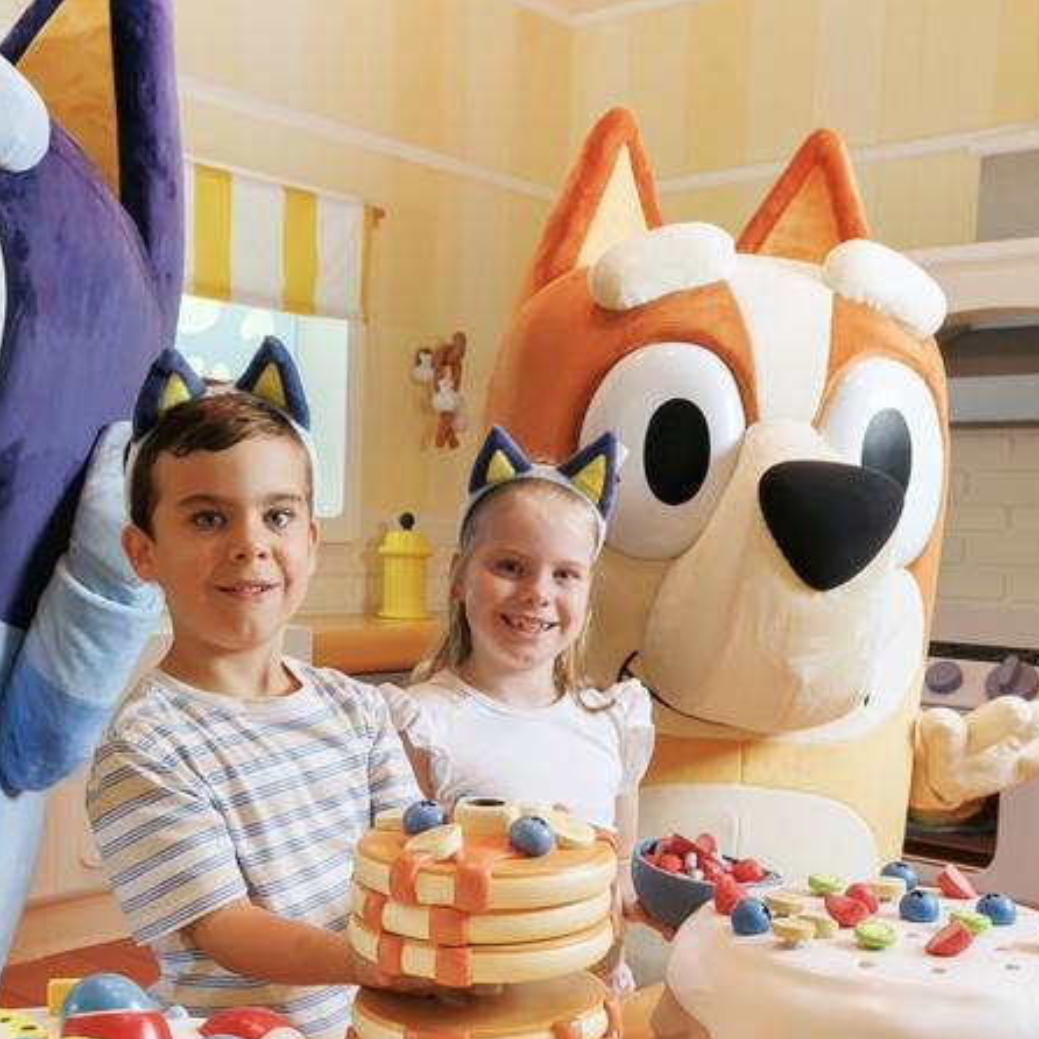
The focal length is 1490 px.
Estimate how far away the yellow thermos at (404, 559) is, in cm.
360.9
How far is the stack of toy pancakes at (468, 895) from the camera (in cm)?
60.3
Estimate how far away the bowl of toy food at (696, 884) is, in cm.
98.6
